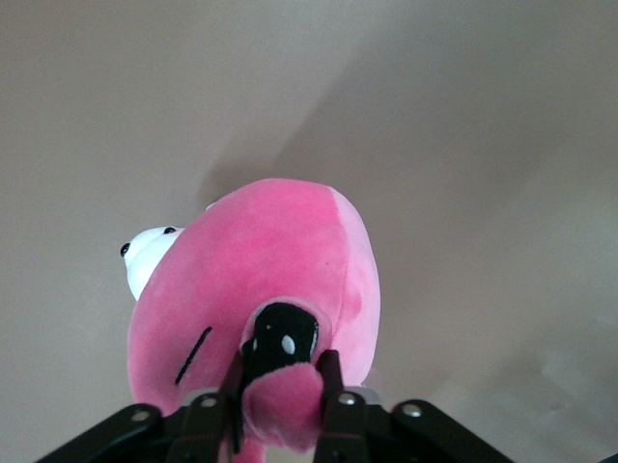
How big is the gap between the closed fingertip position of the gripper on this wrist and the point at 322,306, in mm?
32

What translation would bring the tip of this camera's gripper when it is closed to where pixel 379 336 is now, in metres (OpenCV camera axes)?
(0.111, 0.092, 0.386)

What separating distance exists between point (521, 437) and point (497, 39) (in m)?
0.62

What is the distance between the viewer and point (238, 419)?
12.8 centimetres

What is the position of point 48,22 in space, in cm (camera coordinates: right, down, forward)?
(-28.1, -22.6, 39.8)

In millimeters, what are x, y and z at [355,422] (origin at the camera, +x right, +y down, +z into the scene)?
(13, 53, 104)

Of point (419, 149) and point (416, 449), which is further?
point (419, 149)

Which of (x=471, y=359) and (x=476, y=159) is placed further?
(x=471, y=359)

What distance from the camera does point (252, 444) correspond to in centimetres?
13.8

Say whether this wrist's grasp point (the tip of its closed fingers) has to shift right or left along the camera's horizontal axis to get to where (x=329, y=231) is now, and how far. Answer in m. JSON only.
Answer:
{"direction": "right", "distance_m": 0.020}

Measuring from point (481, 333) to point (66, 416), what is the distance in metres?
0.65

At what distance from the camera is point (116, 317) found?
521mm

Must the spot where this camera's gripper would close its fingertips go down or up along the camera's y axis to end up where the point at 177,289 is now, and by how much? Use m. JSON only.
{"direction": "up", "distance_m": 0.033}

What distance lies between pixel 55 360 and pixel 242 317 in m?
0.53

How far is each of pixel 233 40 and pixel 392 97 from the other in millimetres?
192

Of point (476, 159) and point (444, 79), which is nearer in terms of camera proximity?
point (444, 79)

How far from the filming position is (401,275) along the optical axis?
51.7 cm

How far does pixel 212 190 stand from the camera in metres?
0.47

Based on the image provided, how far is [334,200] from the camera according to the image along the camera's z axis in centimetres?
20.2

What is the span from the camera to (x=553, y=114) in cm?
45.2

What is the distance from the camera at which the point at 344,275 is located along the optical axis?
0.560 feet

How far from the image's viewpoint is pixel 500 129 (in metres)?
0.46

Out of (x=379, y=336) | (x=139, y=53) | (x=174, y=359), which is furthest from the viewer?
(x=379, y=336)

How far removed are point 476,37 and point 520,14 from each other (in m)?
0.05

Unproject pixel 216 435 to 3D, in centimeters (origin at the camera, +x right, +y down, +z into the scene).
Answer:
(-2.4, 5.3, 9.6)

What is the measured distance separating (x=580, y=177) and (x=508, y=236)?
0.378 ft

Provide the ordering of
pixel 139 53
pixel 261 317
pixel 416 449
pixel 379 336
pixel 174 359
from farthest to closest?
1. pixel 379 336
2. pixel 139 53
3. pixel 174 359
4. pixel 261 317
5. pixel 416 449
